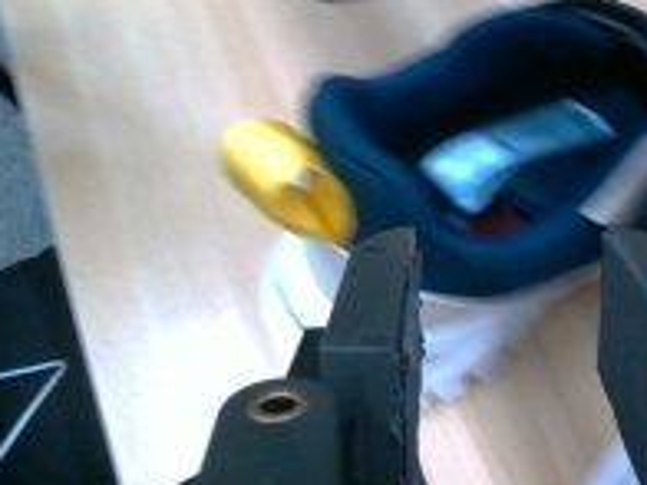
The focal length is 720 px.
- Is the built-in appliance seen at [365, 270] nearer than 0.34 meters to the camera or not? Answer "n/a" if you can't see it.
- n/a
- From where this photo was taken, how far away is point [503, 206]?
- Point [503, 206] sits about 0.195 meters away.
- If you stretched a string from point [186, 169] straight to point [160, 34], how long would it be?
- Best guess: 0.071 meters.
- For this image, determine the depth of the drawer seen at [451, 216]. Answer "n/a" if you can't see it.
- n/a
